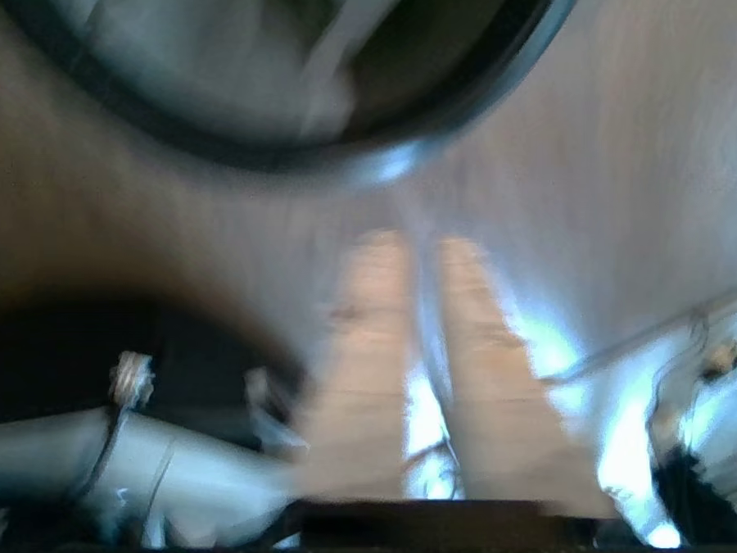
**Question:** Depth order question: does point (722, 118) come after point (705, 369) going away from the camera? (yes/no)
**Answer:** no

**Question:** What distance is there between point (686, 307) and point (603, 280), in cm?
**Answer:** 27.9 centimetres

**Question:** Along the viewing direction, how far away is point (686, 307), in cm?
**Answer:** 107.7 centimetres

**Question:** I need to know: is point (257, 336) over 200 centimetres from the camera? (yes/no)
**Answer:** no

